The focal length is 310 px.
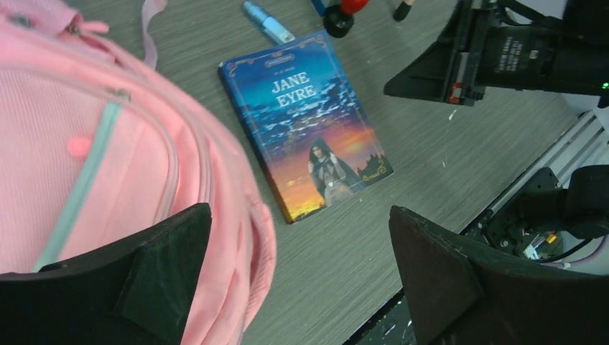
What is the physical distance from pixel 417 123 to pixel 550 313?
18.01 inches

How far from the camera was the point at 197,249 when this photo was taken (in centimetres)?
13.0

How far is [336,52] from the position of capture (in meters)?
0.46

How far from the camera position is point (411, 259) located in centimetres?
11.9

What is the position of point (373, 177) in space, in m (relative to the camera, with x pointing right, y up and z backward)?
(0.088, -0.006, -0.396)

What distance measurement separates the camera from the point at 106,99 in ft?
0.77

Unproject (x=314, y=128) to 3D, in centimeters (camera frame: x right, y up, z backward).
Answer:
(1.2, 5.6, -38.7)

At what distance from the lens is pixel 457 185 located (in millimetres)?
482

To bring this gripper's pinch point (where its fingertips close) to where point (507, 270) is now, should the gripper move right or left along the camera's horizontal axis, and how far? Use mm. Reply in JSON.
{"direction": "right", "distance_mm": 49}

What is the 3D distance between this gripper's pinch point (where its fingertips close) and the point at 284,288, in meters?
0.24

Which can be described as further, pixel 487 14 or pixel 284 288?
pixel 284 288

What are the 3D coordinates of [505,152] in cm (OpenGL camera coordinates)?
(34.7, 3.5, -53.2)

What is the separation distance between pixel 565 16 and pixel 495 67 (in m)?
0.06

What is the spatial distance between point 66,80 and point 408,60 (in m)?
0.45

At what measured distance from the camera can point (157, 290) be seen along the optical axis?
96 millimetres

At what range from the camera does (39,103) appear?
0.21 m

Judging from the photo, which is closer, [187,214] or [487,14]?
[187,214]

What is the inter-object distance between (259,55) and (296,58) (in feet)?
0.15

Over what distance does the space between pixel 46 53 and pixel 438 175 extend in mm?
473

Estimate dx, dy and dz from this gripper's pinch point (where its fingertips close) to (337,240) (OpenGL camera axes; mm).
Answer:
(45, -68, -248)

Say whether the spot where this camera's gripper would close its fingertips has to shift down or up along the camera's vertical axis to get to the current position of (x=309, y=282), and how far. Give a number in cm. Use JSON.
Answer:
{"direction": "down", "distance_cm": 11.4}

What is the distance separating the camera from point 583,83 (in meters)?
0.26

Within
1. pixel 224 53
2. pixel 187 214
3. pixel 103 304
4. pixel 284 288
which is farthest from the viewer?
pixel 224 53

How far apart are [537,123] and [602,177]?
0.21 metres

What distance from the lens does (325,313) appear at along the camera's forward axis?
374 millimetres

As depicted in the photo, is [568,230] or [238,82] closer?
[238,82]

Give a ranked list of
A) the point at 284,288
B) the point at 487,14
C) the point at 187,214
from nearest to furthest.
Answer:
the point at 187,214 → the point at 487,14 → the point at 284,288
